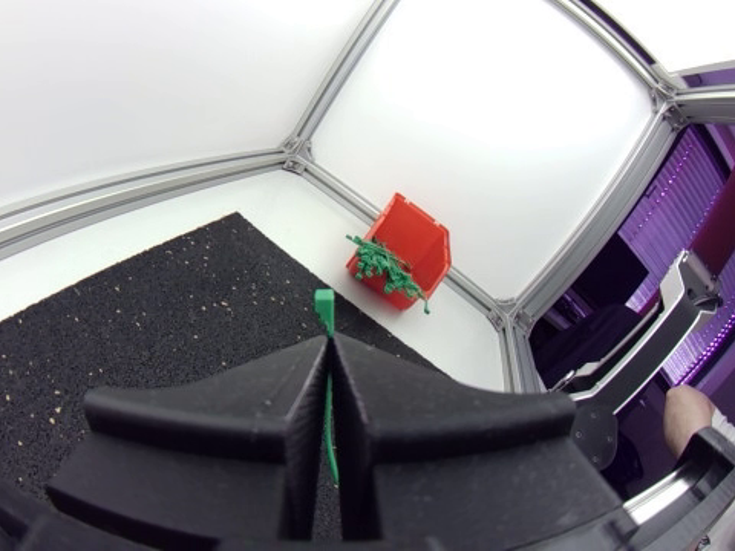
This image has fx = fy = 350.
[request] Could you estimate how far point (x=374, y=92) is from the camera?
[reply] 74.8 centimetres
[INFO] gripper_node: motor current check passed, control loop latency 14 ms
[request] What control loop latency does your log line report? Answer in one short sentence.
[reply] The log reports a control loop latency of 14 ms.
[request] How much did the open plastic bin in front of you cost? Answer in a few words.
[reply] Can't tell from a photo.
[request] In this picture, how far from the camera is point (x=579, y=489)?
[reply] 3.1 centimetres
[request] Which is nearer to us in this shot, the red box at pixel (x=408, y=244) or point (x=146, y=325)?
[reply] point (x=146, y=325)
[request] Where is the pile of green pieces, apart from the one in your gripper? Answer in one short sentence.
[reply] The green pieces are in the red bin.
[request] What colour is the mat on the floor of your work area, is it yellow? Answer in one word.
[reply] Black
